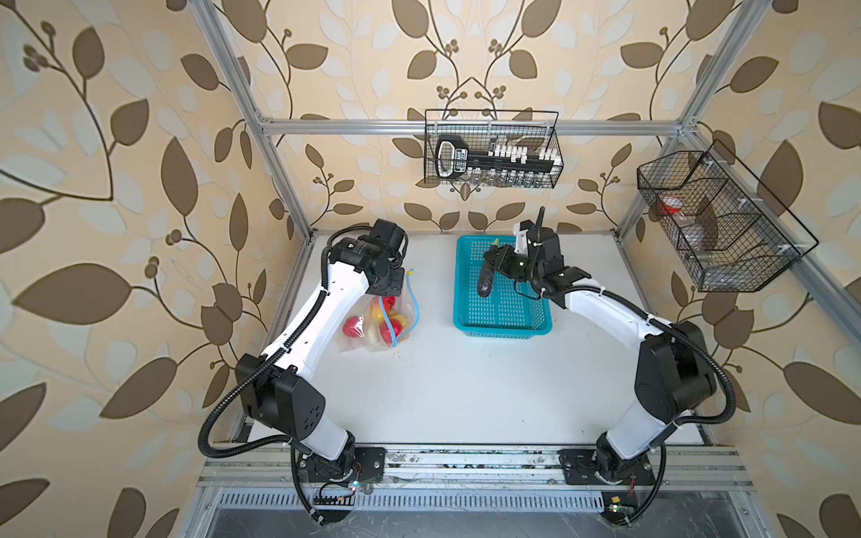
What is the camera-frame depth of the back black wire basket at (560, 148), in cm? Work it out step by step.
Actual size ≈ 20.3 cm
Edges: (559, 110), (562, 187)
Size in pixels = √((562 - 559)² + (187 - 110)²) = 77 px
Focal length ≈ 330 px
Distance = focal length × actual size / size in pixels = 330 × 20.3 / 77 = 87.0 cm
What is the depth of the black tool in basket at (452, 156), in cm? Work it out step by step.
Actual size ≈ 11.5 cm
Edges: (452, 134), (452, 179)
Size in pixels = 179 - 134 = 45 px
Distance = focal length × actual size / size in pixels = 330 × 11.5 / 45 = 84.3 cm
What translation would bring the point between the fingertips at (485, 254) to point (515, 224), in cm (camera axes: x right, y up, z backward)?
7.0, 7.3, 5.2
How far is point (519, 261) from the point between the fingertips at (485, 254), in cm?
13.7
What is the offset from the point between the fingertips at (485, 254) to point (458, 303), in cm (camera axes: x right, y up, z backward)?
-7.0, -13.3, -3.2
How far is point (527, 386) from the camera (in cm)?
88.6
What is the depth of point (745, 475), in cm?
74.2
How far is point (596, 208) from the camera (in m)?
1.175
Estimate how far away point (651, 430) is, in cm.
53.6
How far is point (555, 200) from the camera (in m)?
1.152
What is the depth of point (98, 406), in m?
0.529
